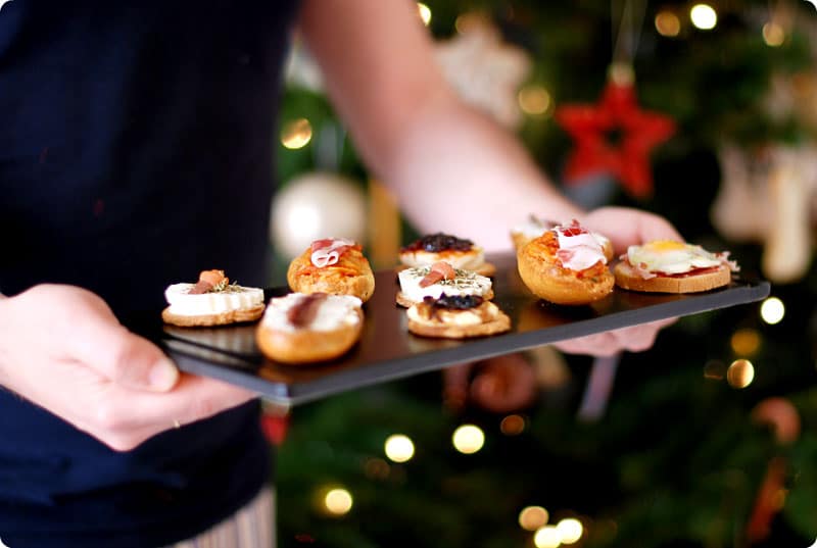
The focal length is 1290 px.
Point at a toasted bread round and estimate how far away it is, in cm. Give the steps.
Pixel: (672, 281)
Endpoints: (616, 280), (731, 280)
Apparent span = 731 - 616 = 115 px
Real span ≈ 6.2 cm
Distance = focal length · real span / apparent span = 1290 · 6.2 / 115 = 69.5 cm
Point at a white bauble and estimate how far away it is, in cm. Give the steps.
Pixel: (317, 212)
Endpoints: (270, 229), (365, 195)
Apparent span = √((365 - 270)² + (229 - 195)²) = 101 px
Real span ≈ 8.0 cm
Distance = focal length · real span / apparent span = 1290 · 8.0 / 101 = 102.2 cm
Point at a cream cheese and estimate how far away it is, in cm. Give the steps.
Pixel: (211, 300)
Endpoints: (166, 300), (262, 299)
Apparent span = √((262 - 166)² + (300 - 299)²) = 96 px
Real span ≈ 4.6 cm
Distance = focal length · real span / apparent span = 1290 · 4.6 / 96 = 61.8 cm
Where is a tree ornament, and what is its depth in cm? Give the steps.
Pixel: (612, 125)
Endpoints: (611, 66), (630, 194)
Apparent span = √((630 - 611)² + (194 - 66)²) = 129 px
Real span ≈ 9.9 cm
Distance = focal length · real span / apparent span = 1290 · 9.9 / 129 = 99.0 cm
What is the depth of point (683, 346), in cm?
112.2
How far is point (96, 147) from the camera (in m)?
0.687
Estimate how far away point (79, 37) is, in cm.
68.2
